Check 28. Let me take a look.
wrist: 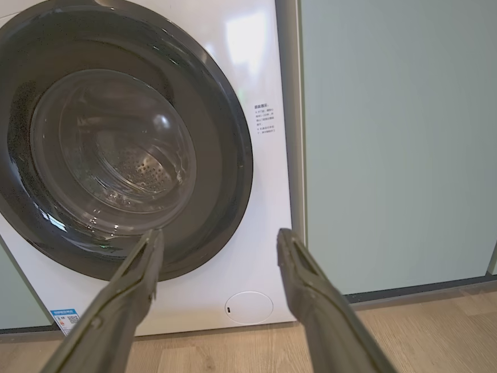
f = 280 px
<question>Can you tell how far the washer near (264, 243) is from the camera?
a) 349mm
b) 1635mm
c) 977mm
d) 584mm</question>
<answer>d</answer>
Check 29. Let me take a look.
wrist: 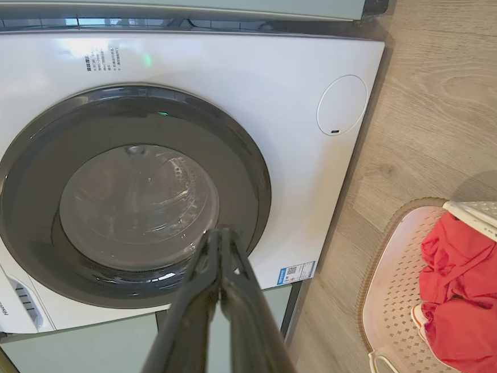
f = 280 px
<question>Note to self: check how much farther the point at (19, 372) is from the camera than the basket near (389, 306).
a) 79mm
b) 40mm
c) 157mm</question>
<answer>c</answer>
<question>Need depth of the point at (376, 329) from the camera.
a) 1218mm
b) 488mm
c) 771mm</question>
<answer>b</answer>
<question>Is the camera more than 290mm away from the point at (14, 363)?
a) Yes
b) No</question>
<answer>a</answer>
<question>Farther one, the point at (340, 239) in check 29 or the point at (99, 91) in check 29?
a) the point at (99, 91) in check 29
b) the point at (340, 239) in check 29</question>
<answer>b</answer>
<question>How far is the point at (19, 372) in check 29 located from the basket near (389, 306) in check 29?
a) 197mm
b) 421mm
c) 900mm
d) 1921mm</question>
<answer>c</answer>
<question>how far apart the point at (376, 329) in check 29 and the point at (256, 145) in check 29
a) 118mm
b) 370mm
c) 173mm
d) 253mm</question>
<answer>b</answer>
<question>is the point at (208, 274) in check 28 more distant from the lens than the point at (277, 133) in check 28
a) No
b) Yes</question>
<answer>b</answer>
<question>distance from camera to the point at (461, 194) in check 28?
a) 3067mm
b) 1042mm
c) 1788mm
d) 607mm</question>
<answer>d</answer>
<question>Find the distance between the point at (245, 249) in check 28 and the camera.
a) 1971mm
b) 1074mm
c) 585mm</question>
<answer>c</answer>
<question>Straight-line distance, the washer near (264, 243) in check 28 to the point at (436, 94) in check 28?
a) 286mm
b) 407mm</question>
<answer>b</answer>
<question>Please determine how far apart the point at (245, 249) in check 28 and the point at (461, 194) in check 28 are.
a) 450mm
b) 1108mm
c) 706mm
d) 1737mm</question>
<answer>a</answer>
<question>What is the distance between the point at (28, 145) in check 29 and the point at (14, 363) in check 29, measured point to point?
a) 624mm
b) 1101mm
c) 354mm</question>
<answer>a</answer>
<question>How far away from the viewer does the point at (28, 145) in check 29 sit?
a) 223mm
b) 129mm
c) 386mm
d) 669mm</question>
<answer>c</answer>
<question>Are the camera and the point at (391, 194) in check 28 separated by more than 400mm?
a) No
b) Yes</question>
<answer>b</answer>
